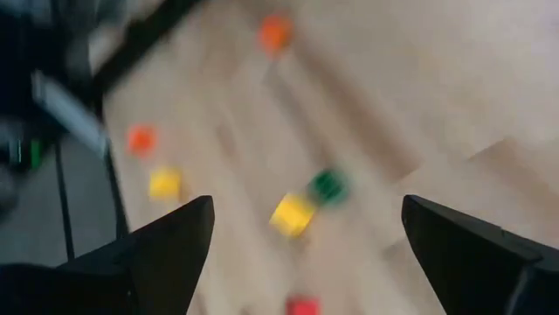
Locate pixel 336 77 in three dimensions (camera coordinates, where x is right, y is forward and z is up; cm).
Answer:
(6.4, 35.2, 10.1)

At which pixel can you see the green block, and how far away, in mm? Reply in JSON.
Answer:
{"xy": [327, 185], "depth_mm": 311}

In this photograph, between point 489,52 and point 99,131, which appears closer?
point 489,52

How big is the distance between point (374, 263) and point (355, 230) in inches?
1.45

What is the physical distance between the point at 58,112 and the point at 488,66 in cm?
64.8

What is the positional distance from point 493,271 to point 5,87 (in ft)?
2.305

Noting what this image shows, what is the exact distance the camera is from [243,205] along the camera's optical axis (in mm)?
368

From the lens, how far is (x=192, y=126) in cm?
44.4

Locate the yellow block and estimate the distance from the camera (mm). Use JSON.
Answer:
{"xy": [293, 214], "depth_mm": 303}

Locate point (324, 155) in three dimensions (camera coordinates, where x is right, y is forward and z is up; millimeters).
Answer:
(46, 335, 4)

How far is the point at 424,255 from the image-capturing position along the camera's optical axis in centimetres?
9.3

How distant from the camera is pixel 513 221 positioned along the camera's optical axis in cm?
24.3

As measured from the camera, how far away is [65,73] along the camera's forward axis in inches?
21.12

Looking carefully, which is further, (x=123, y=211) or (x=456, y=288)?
(x=123, y=211)

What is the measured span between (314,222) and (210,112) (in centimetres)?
23.6

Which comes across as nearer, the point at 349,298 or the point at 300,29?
the point at 349,298

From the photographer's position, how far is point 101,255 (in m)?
0.062

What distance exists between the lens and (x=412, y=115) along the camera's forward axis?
0.989 ft

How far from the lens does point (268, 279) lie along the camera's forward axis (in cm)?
32.9
